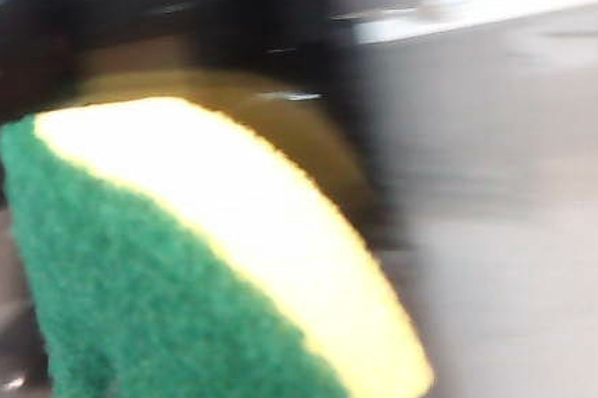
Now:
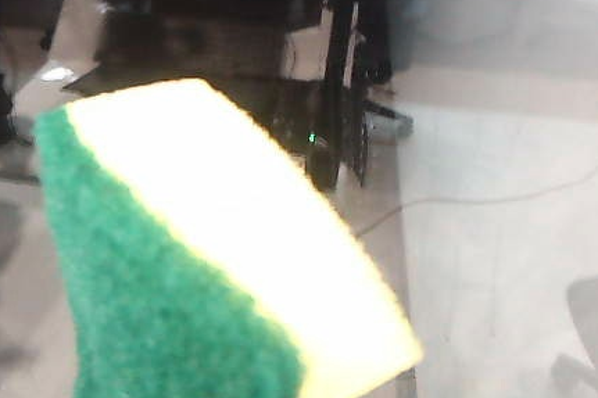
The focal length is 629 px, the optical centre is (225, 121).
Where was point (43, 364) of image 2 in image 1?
out of view
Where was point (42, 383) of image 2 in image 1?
out of view
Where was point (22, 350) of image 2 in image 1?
out of view
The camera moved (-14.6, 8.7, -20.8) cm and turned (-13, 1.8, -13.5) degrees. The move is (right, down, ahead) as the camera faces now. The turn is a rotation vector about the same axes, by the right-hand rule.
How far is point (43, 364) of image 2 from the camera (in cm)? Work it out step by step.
Match in image 1: out of view, so can't triangulate
Depth: about 78.8 cm
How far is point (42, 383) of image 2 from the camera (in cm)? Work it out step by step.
Match in image 1: out of view, so can't triangulate
Depth: about 76.2 cm
